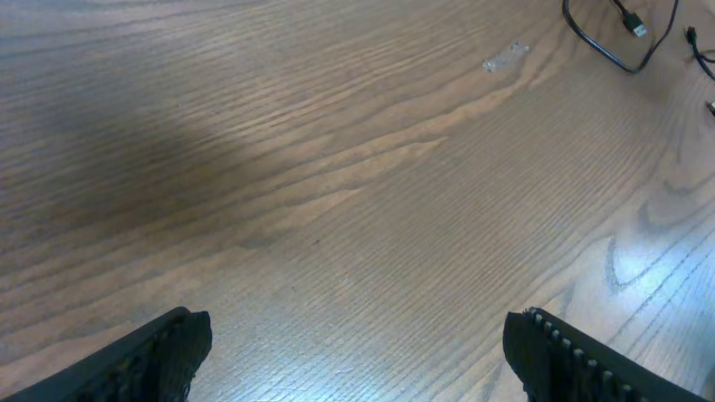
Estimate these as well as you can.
**Question:** which of pixel (133, 211) and pixel (355, 121) does the camera see from farther away
**Answer:** pixel (355, 121)

**Question:** 0.1 m — is pixel (154, 287) closer than that to the camera? (yes/no)
**Answer:** no

**Question:** Looking at this photo, what's the depth of pixel (318, 113) (m)?
**Answer:** 0.307 m

